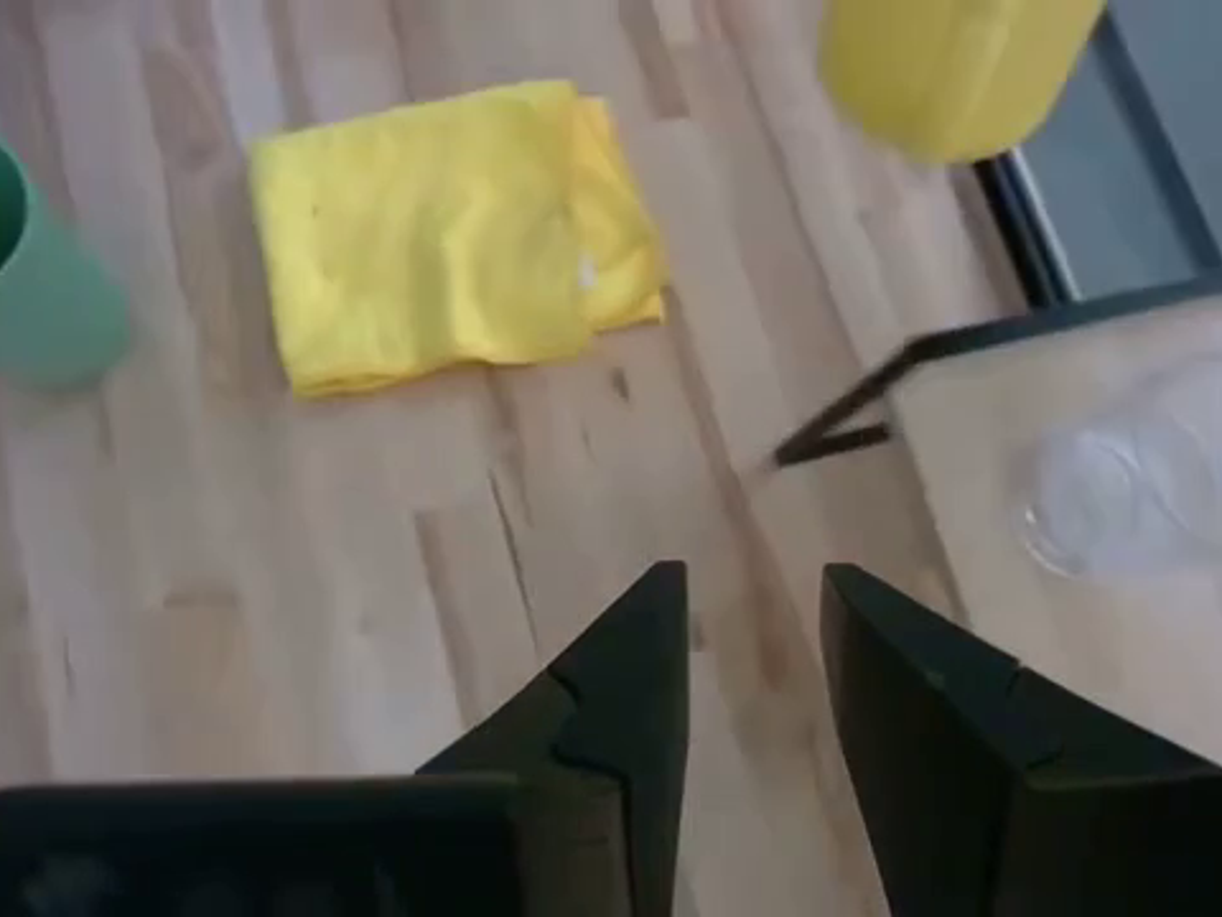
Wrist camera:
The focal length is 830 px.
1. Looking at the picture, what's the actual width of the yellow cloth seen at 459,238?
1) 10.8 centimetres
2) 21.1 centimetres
2) 21.1 centimetres
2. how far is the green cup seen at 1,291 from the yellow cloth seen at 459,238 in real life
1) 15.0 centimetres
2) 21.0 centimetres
2) 21.0 centimetres
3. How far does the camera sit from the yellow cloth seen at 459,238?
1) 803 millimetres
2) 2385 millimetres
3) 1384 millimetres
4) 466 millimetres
4) 466 millimetres
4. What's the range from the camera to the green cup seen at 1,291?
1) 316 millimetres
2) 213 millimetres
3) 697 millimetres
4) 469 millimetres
1) 316 millimetres
